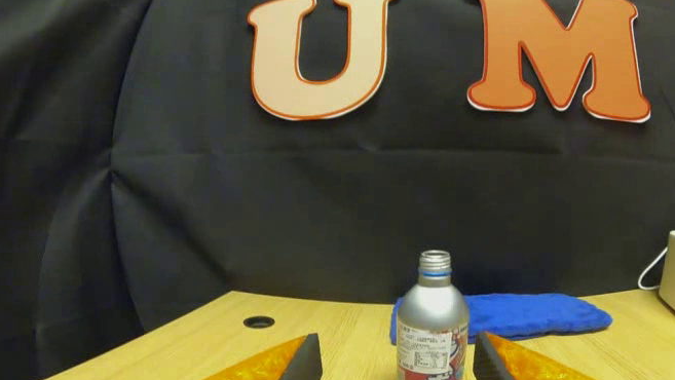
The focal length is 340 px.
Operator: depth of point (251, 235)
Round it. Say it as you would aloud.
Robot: Fifty-nine centimetres.
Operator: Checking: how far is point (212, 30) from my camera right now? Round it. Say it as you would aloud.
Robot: Fifty-nine centimetres.
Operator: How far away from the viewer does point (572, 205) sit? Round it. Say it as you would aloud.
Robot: Forty-four centimetres.
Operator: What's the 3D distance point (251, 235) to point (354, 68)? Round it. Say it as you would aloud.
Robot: Thirty-eight centimetres.
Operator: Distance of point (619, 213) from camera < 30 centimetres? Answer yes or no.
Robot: No.
